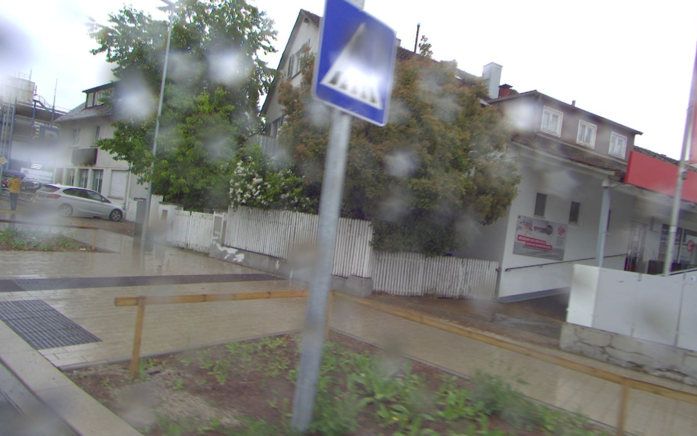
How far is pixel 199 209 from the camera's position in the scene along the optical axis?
603 inches

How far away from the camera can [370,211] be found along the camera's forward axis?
915 cm

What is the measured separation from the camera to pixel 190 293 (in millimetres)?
7608

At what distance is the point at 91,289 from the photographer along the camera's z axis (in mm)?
6949

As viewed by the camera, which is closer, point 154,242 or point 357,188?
point 357,188

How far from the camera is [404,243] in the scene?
951 centimetres

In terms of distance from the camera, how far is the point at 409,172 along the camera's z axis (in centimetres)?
880

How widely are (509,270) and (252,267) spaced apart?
691cm

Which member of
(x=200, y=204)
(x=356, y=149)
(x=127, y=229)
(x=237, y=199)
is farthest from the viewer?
(x=127, y=229)

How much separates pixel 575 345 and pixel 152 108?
1865 cm

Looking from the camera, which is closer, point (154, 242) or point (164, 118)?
point (154, 242)

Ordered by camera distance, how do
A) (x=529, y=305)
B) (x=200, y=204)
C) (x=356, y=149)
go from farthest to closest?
(x=200, y=204)
(x=529, y=305)
(x=356, y=149)

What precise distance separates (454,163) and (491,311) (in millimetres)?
3281

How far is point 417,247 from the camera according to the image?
984cm

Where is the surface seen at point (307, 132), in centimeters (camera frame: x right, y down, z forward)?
(-79, -158, 843)

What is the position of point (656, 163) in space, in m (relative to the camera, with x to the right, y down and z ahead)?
(6.17, -1.04, 8.46)

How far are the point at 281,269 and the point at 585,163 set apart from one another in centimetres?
794

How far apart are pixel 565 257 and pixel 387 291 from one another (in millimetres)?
5854

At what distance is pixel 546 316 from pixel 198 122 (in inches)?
548

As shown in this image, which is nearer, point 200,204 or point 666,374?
point 666,374

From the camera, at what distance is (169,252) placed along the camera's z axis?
48.6ft

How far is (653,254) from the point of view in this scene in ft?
52.1

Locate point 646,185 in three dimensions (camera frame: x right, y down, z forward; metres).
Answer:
(5.92, -0.61, 8.40)
